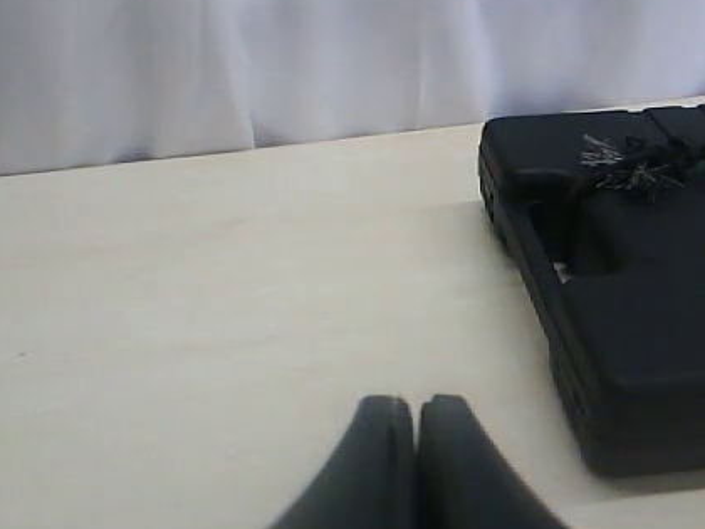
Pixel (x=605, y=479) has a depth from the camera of 356 mm.
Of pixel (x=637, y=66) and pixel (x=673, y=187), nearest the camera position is pixel (x=673, y=187).
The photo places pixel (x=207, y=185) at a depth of 628 mm.
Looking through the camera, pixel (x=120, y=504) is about 368 mm away.
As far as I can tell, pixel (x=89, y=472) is 386 mm from the camera.
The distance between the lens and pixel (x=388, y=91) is 670 mm.
